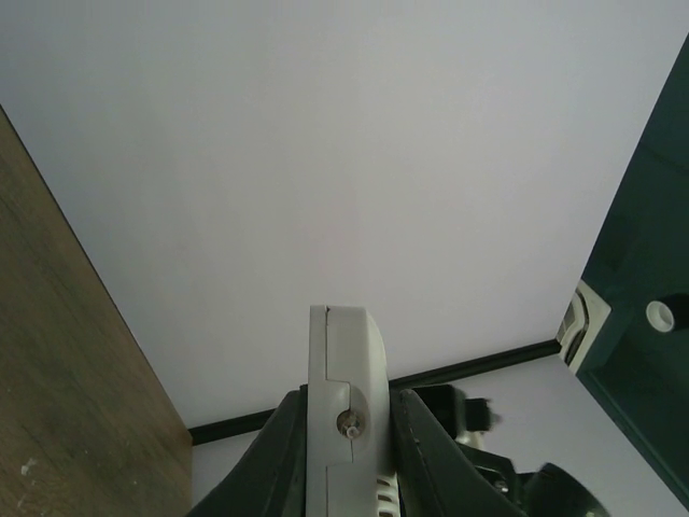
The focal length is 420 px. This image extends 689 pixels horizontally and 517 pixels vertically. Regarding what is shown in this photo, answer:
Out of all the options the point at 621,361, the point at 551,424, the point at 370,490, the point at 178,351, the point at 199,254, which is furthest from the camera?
the point at 621,361

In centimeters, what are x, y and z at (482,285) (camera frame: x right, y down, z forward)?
(28.5, 5.1, 89.9)

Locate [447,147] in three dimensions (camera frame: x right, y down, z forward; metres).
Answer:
(0.155, -0.181, 0.663)

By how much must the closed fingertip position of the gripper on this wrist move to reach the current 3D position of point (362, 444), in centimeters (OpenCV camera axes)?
(0.2, 0.0, -1.5)

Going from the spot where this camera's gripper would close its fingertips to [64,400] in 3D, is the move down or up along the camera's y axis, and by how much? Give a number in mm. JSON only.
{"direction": "down", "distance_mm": 114}

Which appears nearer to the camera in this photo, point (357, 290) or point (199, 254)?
point (199, 254)

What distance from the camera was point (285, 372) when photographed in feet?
2.961

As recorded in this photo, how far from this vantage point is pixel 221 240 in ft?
2.159

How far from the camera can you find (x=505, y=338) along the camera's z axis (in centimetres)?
105.2

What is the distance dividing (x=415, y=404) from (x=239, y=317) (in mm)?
723

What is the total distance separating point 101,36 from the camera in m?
0.456

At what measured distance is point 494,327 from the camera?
1.011 meters

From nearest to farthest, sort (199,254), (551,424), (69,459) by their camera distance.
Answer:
(69,459) → (199,254) → (551,424)

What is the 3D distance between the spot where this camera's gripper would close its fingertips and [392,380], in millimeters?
969

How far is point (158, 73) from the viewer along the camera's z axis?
0.494 metres

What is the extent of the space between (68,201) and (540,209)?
0.784 m

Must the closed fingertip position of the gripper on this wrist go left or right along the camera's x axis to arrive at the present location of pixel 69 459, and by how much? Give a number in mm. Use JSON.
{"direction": "left", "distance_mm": 294}

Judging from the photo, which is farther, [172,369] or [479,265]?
[479,265]

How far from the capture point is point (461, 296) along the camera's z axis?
0.904 metres

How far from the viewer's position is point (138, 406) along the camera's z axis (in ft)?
2.132

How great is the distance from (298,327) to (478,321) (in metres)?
0.425

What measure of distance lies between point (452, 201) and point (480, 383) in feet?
1.745

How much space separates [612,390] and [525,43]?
2.938 m

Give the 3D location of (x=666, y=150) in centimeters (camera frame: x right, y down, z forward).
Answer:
(165.3, -58.2, 216.7)

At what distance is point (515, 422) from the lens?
96.5 cm

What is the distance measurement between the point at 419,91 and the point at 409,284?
1.231 feet
